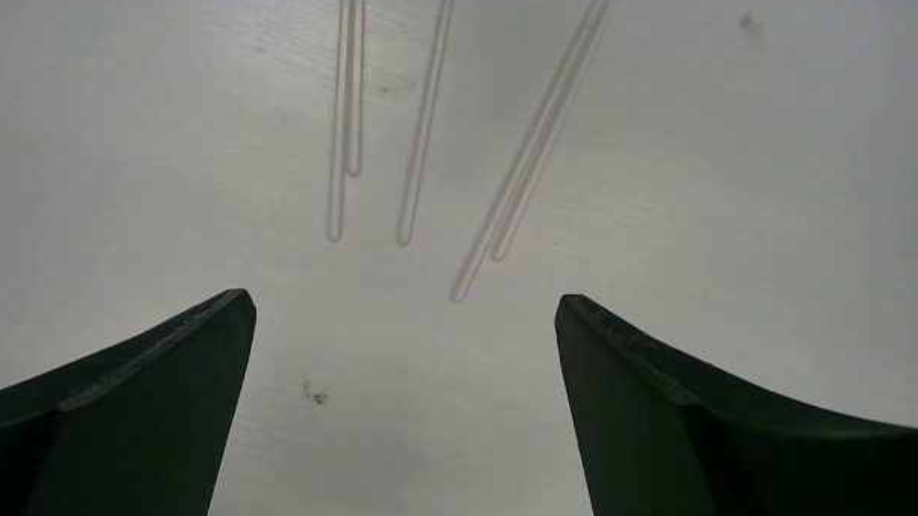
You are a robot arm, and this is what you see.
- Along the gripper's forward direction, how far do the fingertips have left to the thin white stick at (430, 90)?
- about 20.3 centimeters
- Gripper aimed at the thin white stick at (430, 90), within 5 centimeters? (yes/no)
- no
